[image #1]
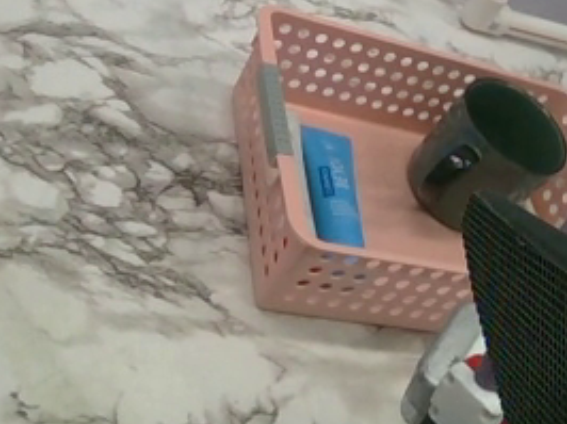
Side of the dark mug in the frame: right.
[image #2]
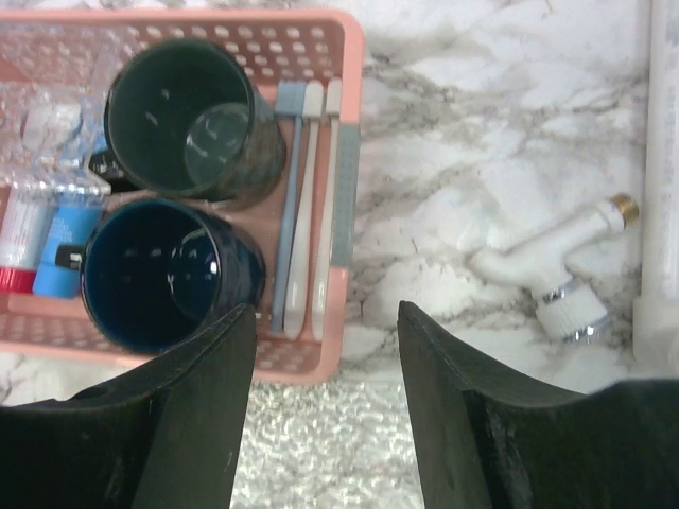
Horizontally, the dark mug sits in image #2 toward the left.
